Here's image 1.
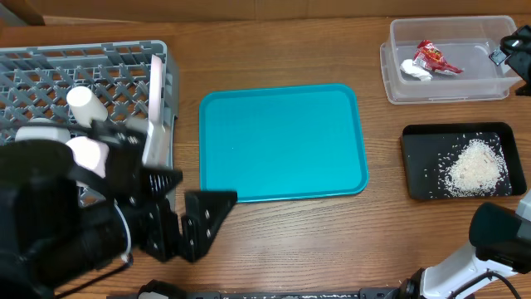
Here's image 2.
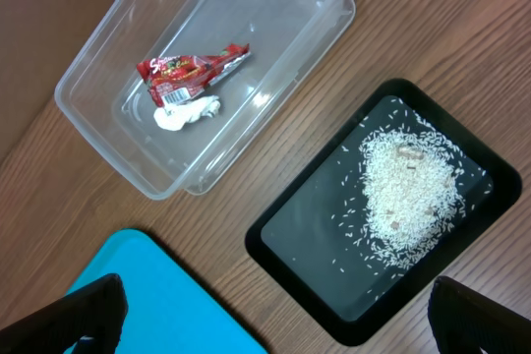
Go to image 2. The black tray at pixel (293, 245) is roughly 0.203 m across.
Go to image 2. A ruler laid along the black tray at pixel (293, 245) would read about 0.294 m.
